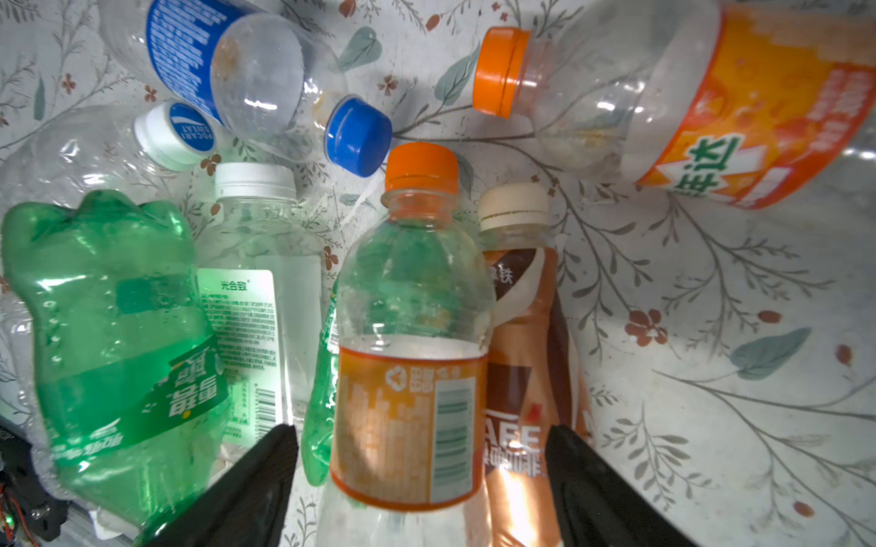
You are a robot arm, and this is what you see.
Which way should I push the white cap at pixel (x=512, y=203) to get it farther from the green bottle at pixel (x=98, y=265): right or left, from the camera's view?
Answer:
right
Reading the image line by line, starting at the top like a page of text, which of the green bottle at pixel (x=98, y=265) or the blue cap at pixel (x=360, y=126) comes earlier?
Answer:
the blue cap
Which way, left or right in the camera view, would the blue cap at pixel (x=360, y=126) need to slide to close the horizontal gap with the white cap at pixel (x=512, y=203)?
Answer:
right
